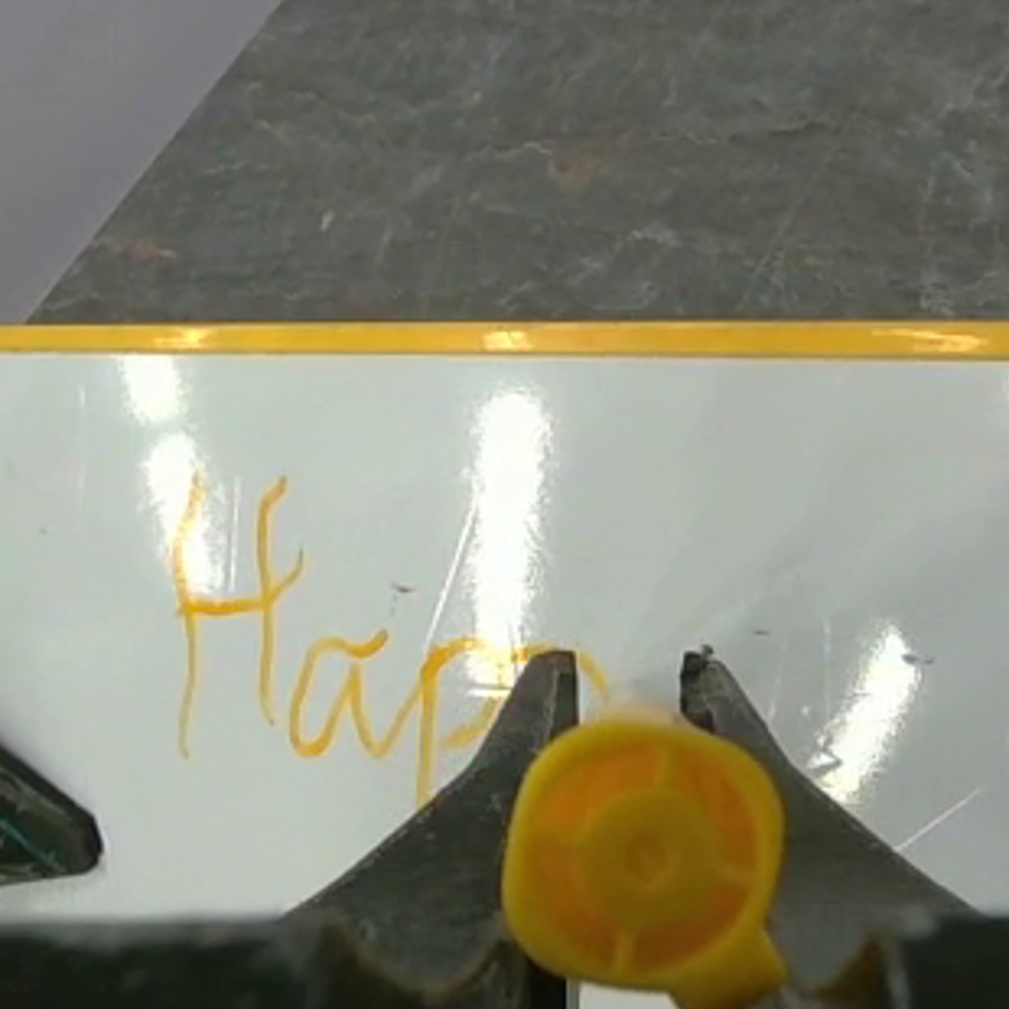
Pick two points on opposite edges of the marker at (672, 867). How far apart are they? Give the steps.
True size: about 1.7 cm
Opposite edges: (516, 808), (774, 907)
Size in the image = sqrt((774 - 516)^2 + (907 - 808)^2) = 276 px
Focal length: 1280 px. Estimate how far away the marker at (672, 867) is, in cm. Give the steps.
Distance = focal length * true size / size in the image = 1280 * 1.7 / 276 = 7.9 cm
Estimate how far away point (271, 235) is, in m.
0.58
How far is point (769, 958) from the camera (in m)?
0.07
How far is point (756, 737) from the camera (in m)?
0.12
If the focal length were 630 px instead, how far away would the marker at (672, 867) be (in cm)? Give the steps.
Distance = focal length * true size / size in the image = 630 * 1.7 / 276 = 3.9 cm
